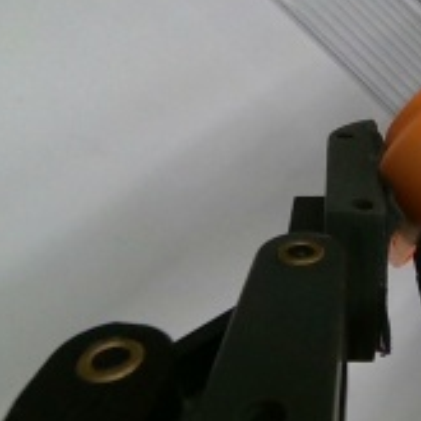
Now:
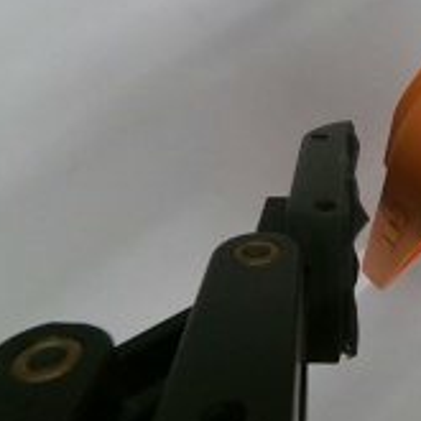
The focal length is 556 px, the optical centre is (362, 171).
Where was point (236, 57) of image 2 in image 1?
[136, 183]
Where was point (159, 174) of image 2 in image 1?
[60, 298]
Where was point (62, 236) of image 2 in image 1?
out of view
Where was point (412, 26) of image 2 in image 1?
[296, 149]
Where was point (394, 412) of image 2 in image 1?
out of view
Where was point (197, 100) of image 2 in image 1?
[99, 224]
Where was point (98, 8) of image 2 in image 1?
out of view
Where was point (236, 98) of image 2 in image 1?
[138, 219]
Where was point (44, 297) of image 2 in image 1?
out of view
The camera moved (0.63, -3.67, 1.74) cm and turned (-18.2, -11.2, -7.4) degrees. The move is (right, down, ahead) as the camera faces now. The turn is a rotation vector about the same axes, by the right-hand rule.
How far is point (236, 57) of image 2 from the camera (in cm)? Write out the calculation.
Match in image 1: (136, 183)
Lens distortion: small
Corrected for the turn = (136, 183) rotated by (18.2, 11.2, 7.4) degrees = (259, -17)
Disparity in y = -17 - 57 = -74 px
Pixels from centre = -17 - 171 = -188 px
Depth = (focal length × move down - pixels from centre × move ahead) / disparity = (556 × (-3.67) - (-188) × 1.74) / (-74) = (-2040.52 - (-327.12)) / (-74) = -1713.4 / (-74) = 23.2 cm
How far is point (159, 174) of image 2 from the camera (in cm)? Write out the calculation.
Match in image 1: (60, 298)
Lens distortion: small
Corrected for the turn = (60, 298) rotated by (18.2, 11.2, 7.4) degrees = (190, 86)
Disparity in y = 86 - 174 = -88 px
Pixels from centre = 86 - 171 = -85 px
Depth = (focal length × move down - pixels from centre × move ahead) / disparity = (556 × (-3.67) - (-85) × 1.74) / (-88) = (-2040.52 - (-147.9)) / (-88) = -1892.62 / (-88) = 21.5 cm
